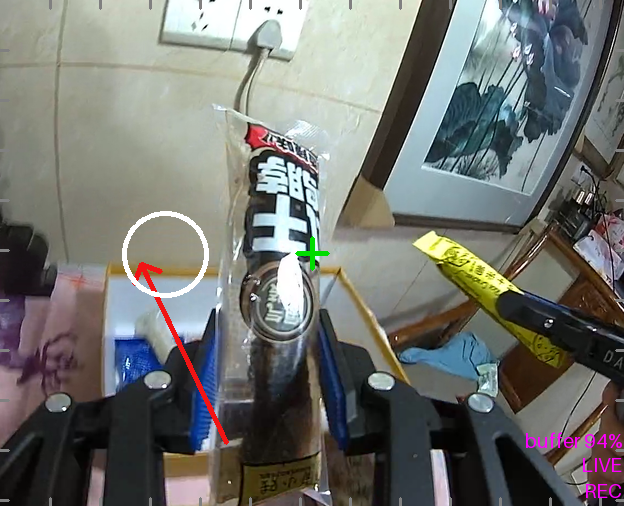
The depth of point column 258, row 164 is 11.9 centimeters.
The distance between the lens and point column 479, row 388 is 87.4 centimeters.
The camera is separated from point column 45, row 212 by 38.4 centimeters.
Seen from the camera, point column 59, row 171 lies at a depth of 35.7 centimeters.
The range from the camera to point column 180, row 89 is 36.2 centimeters.
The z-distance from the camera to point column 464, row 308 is 87.5 centimeters.
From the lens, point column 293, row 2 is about 33.2 centimeters away.
